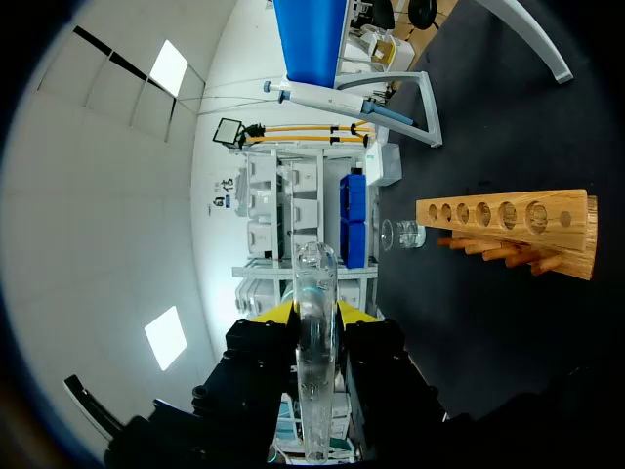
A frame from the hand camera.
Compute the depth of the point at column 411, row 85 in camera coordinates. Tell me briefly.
Roughly 0.36 m.
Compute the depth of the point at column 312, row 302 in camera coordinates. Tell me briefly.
Roughly 0.11 m.
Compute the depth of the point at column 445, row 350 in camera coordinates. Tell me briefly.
Roughly 0.27 m.
